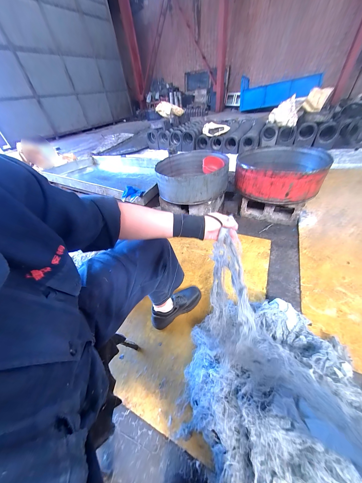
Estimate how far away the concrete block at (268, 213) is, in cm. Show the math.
Opposite edges: (239, 209), (300, 214)
Physical span ≈ 43.7 cm
Span in pixels = sqrt((300 - 239)^2 + (214 - 209)^2) = 61 px
Focal length ≈ 170 px
Distance = focal length * physical span / span in pixels = 170 * 43.7 / 61 = 121.8 cm
